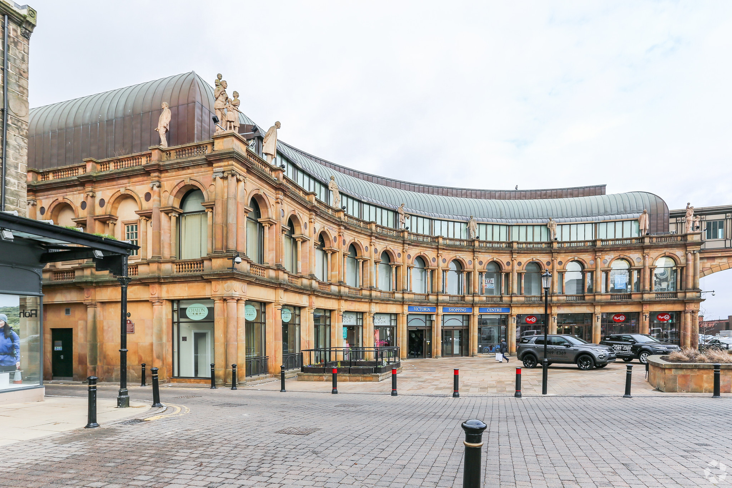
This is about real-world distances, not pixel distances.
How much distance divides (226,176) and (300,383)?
31.9 feet

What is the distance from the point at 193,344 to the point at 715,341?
4689cm

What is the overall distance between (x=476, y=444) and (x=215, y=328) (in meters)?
16.9

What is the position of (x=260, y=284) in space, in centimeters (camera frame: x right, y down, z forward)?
(-492, 189, 2177)

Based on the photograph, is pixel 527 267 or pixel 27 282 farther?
pixel 527 267

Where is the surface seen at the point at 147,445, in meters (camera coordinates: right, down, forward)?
(-4.03, 3.71, 8.60)

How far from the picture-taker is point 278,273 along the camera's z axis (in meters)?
23.4

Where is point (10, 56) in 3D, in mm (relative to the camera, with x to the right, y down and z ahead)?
(-11107, -5852, 14562)

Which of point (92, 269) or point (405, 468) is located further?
point (92, 269)

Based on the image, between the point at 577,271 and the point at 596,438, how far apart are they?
3995 centimetres

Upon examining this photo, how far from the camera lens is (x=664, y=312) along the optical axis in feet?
141

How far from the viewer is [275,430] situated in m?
9.93

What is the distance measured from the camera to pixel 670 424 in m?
10.3

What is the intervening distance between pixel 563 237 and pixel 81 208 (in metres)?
41.9

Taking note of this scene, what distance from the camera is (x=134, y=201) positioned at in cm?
2241

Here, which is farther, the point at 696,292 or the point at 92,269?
the point at 696,292

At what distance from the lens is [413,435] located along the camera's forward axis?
31.1ft

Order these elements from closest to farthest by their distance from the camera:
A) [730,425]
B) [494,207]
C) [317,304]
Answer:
[730,425] → [317,304] → [494,207]

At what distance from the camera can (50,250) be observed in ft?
50.1

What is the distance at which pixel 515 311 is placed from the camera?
1775 inches

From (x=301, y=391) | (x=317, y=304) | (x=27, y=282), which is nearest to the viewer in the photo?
(x=27, y=282)

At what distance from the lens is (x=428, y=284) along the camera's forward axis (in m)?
43.0

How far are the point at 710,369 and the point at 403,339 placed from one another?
26.5 m
